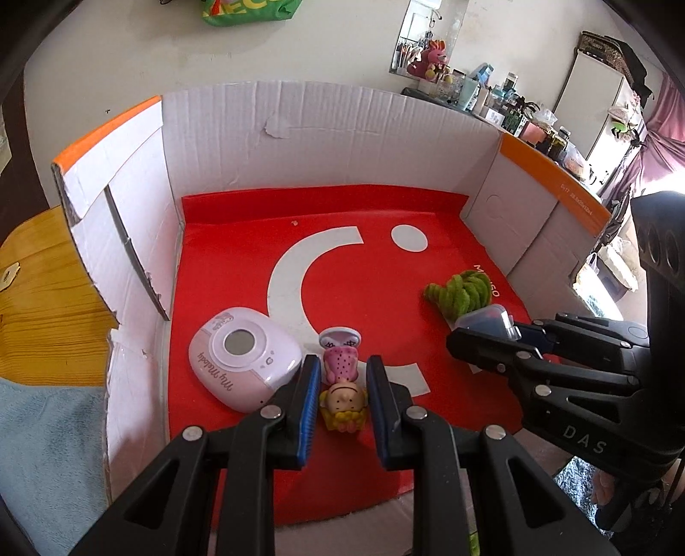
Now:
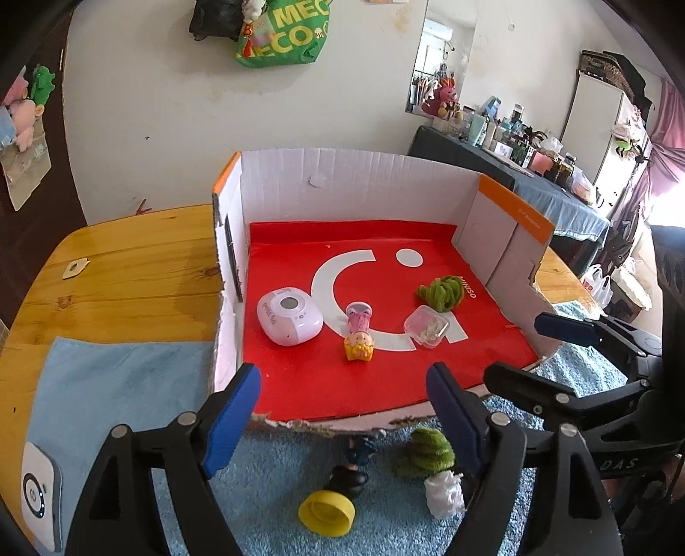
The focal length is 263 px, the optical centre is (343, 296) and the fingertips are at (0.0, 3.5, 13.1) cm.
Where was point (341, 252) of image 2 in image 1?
[314, 231]
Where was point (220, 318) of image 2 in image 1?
[109, 385]
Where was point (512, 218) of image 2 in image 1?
[550, 194]
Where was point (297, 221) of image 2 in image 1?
[249, 189]
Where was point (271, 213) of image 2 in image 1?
[210, 180]
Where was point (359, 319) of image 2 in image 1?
[340, 357]
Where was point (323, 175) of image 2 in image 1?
[286, 119]
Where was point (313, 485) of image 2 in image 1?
out of view
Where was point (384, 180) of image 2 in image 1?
[376, 129]
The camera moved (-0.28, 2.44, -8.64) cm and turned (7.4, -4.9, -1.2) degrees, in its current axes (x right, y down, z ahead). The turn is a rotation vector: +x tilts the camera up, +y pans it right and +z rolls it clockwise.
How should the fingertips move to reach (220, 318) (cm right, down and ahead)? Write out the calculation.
Same point in image 1: (109, 385)
Lens distortion: too large to triangulate
Depth ~ 14.9 cm
Right of the camera ~ -7.5 cm
Down from the camera ~ 1.4 cm
From the fingertips = (right, down, depth) - fingertips = (-7.5, 1.4, 14.9) - (0.0, 3.5, 13.1) = (-7.5, -2.1, 1.8) cm
Between the fingers? no
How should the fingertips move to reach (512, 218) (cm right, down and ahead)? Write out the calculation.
Same point in image 1: (550, 194)
Lens distortion: too large to triangulate
Depth ~ 22.8 cm
Right of the camera ~ 18.0 cm
Down from the camera ~ -8.3 cm
From the fingertips = (right, down, depth) - fingertips = (18.0, -8.3, 22.8) - (0.0, 3.5, 13.1) = (18.0, -11.8, 9.7) cm
Between the fingers? no
